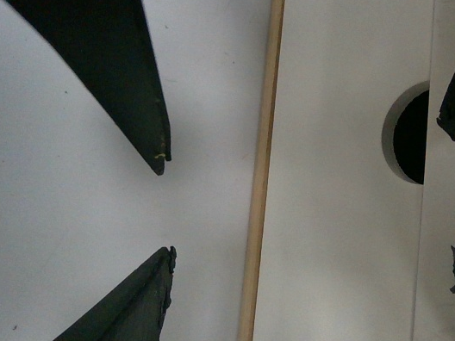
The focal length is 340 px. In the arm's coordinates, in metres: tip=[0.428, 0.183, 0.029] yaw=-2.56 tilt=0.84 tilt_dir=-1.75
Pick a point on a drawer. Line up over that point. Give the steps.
Drawer: pixel (452, 33)
Where the gripper would land: (156, 219)
Offset right in the picture ≈ 0.049 m
Offset up in the picture ≈ 0.072 m
Picture right, in the arm's axes = (cos(yaw), sin(yaw)) = (cos(-2.56), sin(-2.56)) = (-0.836, -0.549)
Picture up, in the arm's axes = (-sin(yaw), cos(yaw)) = (0.549, -0.836)
Move = offset right * picture right + offset up * picture up = 0.049 * (-0.836, -0.549) + 0.072 * (0.549, -0.836) = (-0.001, -0.087) m
New position = tip + move = (0.428, 0.183) + (-0.001, -0.087) = (0.427, 0.096) m
Distance to move = sqrt((-0.001)^2 + (-0.087)^2) = 0.087 m
Lined up before the move (within 0.02 m)? 0.087 >= 0.02, so no
